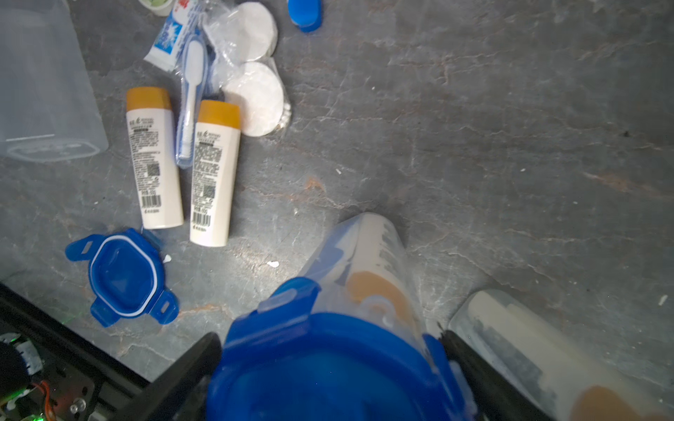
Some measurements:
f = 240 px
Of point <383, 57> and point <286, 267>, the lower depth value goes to point <383, 57>.
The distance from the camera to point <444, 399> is 61 mm.
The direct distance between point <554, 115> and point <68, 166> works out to 466 mm.
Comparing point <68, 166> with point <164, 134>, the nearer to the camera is point <164, 134>.
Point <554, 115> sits 184 mm from the camera.
